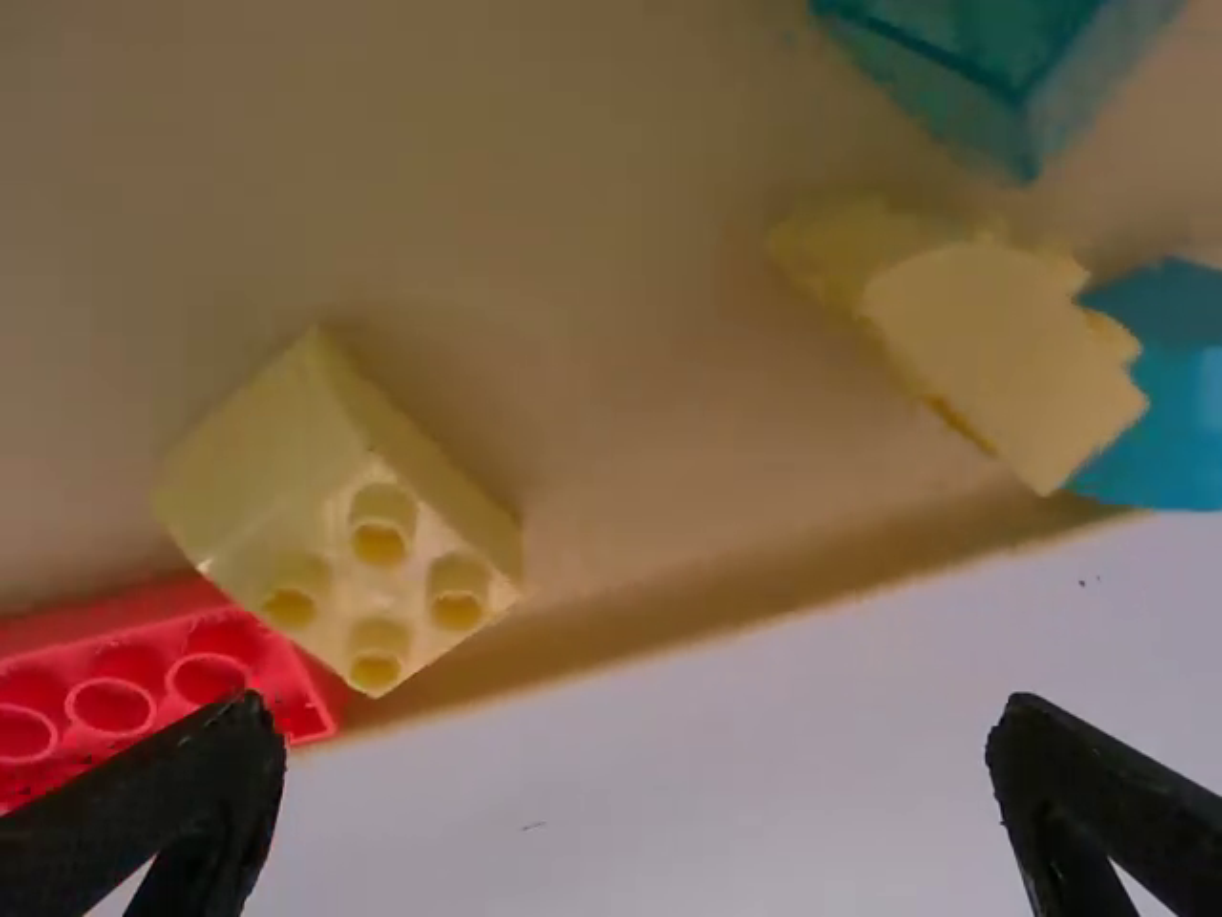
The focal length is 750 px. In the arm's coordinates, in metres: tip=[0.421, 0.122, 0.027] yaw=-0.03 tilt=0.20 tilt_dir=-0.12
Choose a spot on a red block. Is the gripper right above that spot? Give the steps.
Red block: at (142, 690)
Going straight down, the gripper lands at: (578, 540)
Offset right in the picture ≈ -0.075 m
Offset up in the picture ≈ -0.013 m
Picture right, in the arm's axes = (cos(yaw), sin(yaw)) = (cos(-0.03), sin(-0.03)) = (1.000, -0.030)
Picture up, in the arm's axes = (-sin(yaw), cos(yaw)) = (0.030, 1.000)
Move = offset right · picture right + offset up · picture up = -0.075 · (1.000, -0.030) + (-0.013) · (0.030, 1.000) = (-0.075, -0.011) m
Goal = tip + move = (0.421, 0.122) + (-0.075, -0.011) = (0.346, 0.111) m
Length of the move = √((-0.075)² + (-0.011)²) = 0.076 m
Lined up (within 0.02 m)? 0.076 ≥ 0.02, so no
